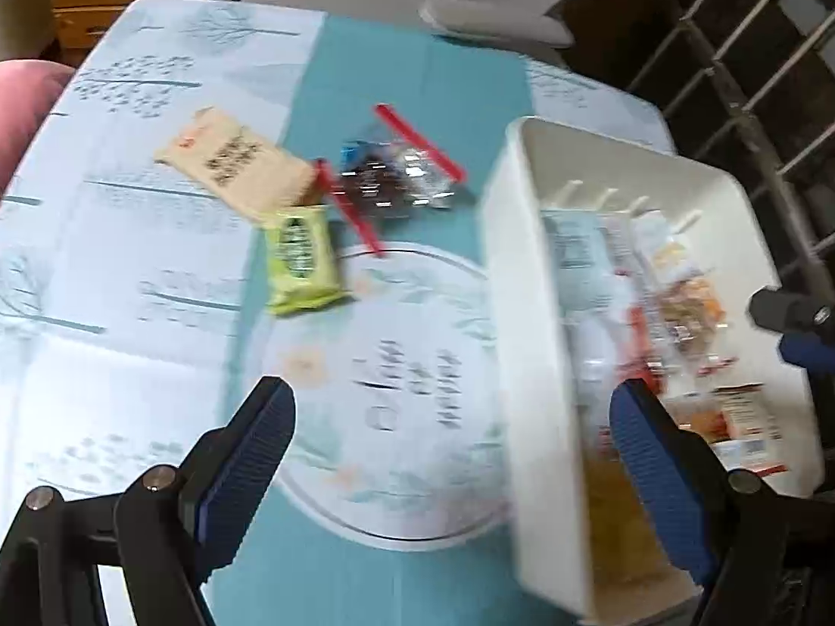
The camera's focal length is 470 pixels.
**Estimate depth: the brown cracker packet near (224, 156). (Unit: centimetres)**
30.8 centimetres or so.

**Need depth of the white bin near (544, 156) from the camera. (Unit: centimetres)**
34.9 centimetres.

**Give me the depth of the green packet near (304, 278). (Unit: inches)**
Depth: 11.1 inches.

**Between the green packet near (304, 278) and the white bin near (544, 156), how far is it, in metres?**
0.199 metres

